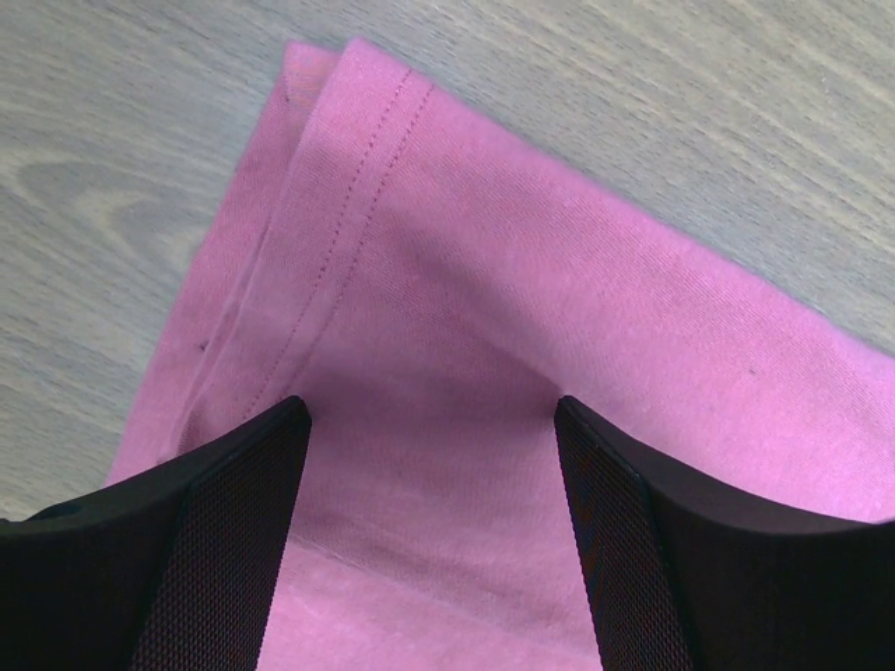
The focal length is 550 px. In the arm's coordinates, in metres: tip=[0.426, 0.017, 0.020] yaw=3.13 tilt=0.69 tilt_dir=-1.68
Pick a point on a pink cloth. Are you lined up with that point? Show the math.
Pink cloth: at (402, 269)
Spot straight below the gripper: (429, 396)
Error right in the image ≈ -0.006 m
Error up in the image ≈ 0.036 m
Image right, in the arm's axes = (cos(yaw), sin(yaw)) = (cos(3.13), sin(3.13)) = (-1.000, 0.012)
Image up, in the arm's axes = (-sin(yaw), cos(yaw)) = (-0.012, -1.000)
Move = error right * image right + error up * image up = -0.006 * (-1.000, 0.012) + 0.036 * (-0.012, -1.000) = (0.006, -0.036) m
Goal = tip + move = (0.426, 0.017) + (0.006, -0.036) = (0.432, -0.019) m
Length of the move = sqrt(0.006^2 + (-0.036)^2) = 0.036 m
Lined up (within 0.02 m)? 0.036 >= 0.02, so no
